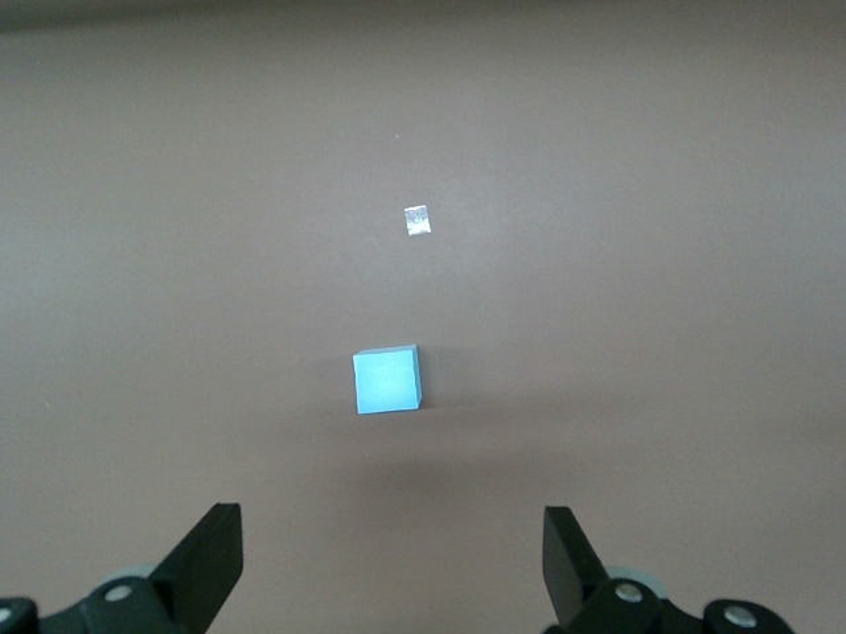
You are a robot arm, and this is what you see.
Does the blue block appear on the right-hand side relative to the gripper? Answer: nope
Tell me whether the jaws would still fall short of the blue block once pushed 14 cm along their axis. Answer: yep
